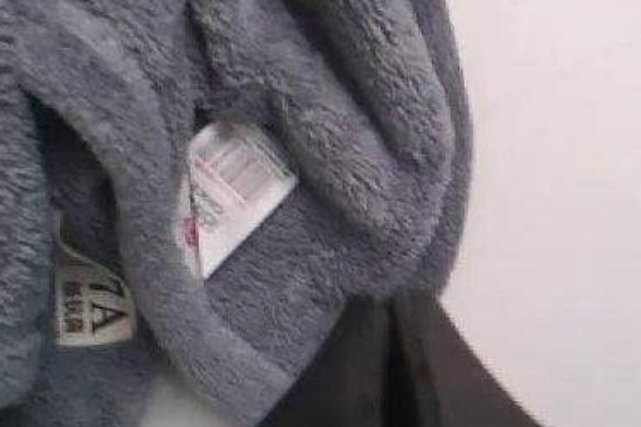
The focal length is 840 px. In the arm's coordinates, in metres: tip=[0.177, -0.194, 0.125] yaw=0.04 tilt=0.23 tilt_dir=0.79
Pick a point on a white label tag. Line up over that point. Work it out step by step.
White label tag: at (228, 192)
Spot straight below the gripper: (315, 193)
Gap right in the picture ≈ -0.024 m
Gap up in the picture ≈ 0.000 m
Picture right, in the arm's axes = (cos(yaw), sin(yaw)) = (cos(0.04), sin(0.04)) = (0.999, 0.040)
Picture up, in the arm's axes = (-sin(yaw), cos(yaw)) = (-0.040, 0.999)
Move = gap right × picture right + gap up × picture up = -0.024 × (0.999, 0.040) + 0.000 × (-0.040, 0.999) = (-0.024, -0.001) m
New position = tip + move = (0.177, -0.194) + (-0.024, -0.001) = (0.153, -0.195) m
Distance to move = √((-0.024)² + (-0.001)²) = 0.024 m
Lined up already (within 0.02 m)? 0.024 ≥ 0.02, so no
